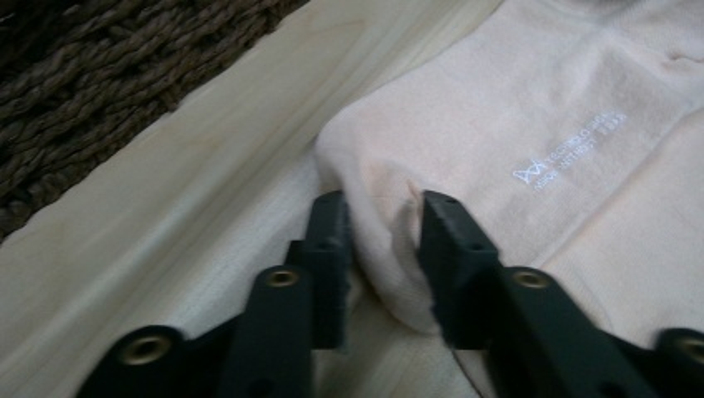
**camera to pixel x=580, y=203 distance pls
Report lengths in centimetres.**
12cm

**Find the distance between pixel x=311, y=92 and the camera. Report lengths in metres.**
0.14m

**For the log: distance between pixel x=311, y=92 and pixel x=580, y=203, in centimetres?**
10cm

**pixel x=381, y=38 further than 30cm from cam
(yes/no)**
No

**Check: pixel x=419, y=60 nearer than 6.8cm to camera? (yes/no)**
No

